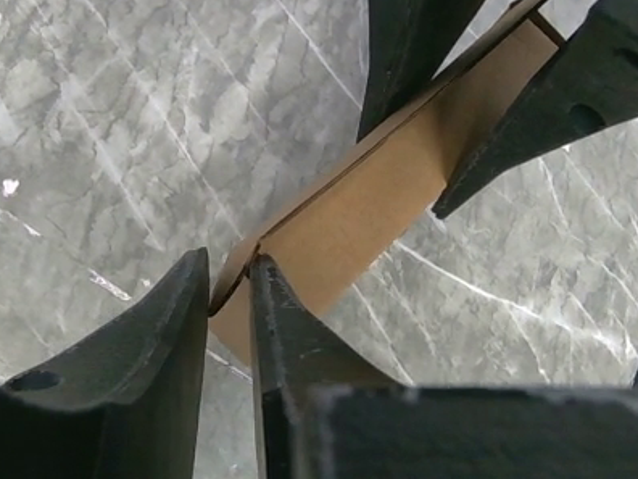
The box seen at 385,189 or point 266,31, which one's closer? The box seen at 385,189 is closer to the camera.
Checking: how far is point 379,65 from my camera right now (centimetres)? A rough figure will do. Roughly 17 centimetres from the viewpoint.
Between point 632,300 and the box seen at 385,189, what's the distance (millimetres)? About 176 millimetres, straight-line.
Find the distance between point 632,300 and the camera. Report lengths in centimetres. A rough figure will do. Estimated at 30 centimetres.
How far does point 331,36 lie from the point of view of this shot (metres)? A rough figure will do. 0.28 metres.
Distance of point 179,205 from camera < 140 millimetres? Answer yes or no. no
